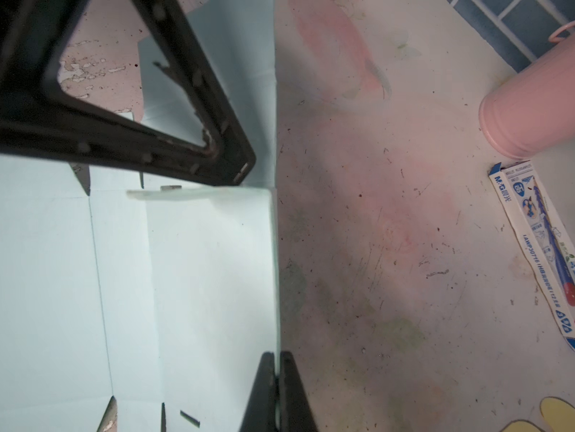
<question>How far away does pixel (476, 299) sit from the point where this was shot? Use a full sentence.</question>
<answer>The distance from the camera to pixel (476, 299) is 10.6 in.</answer>
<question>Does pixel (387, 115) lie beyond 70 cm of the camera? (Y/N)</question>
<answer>N</answer>
